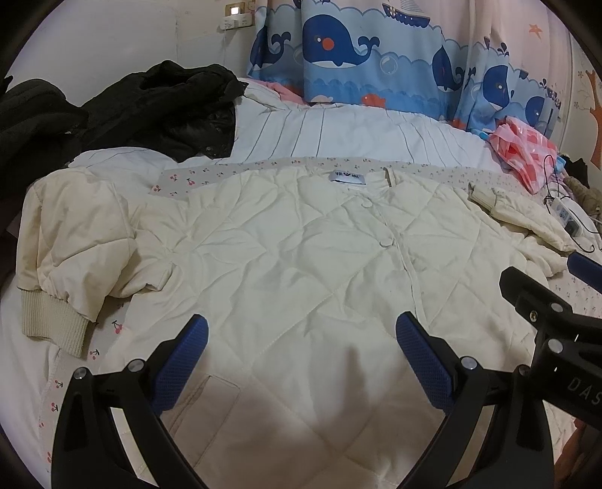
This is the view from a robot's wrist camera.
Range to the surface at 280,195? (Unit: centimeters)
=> It's about 34.1 centimetres away.
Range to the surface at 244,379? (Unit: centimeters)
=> It's about 15.1 centimetres away.
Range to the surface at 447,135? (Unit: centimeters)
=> It's about 57.1 centimetres away.
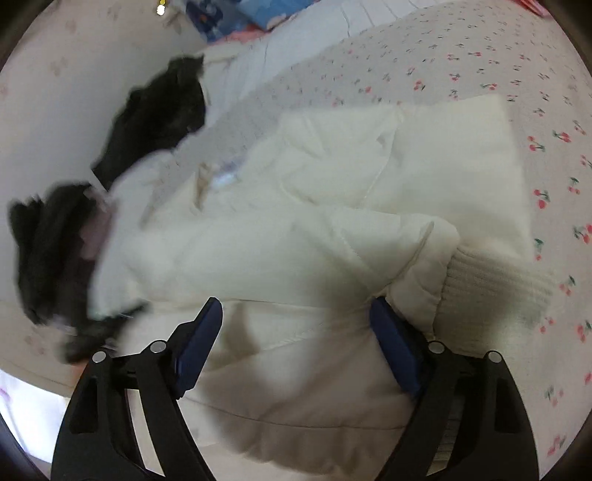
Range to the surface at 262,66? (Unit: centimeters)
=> It's about 47.2 centimetres away.
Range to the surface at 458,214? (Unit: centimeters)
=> It's about 12.0 centimetres away.
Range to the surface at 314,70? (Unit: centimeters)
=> It's about 34.5 centimetres away.
